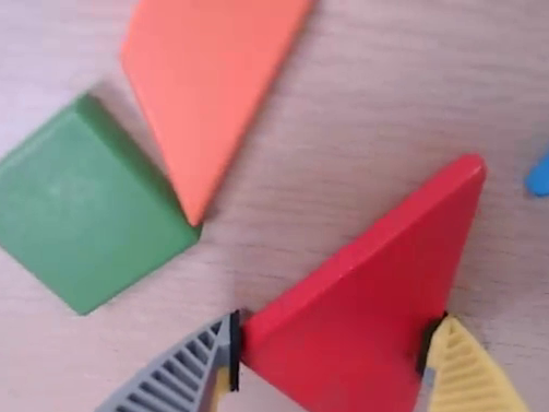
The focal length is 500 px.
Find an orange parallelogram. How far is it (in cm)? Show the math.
Pixel: (212, 75)
Endpoints: (122, 45), (256, 114)
Span in pixels = sqrt((256 - 122)**2 + (114 - 45)**2) = 151 px
True span ~ 2.6 cm
Depth = focal length * true span / span in pixels = 500 * 2.6 / 151 = 8.6 cm
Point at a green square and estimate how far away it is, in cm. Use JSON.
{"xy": [75, 208], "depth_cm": 9.7}
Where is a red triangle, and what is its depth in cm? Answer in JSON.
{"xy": [363, 327], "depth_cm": 11.8}
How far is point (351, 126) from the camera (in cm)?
9.4
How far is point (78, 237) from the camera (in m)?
0.101
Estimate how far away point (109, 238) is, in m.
0.101
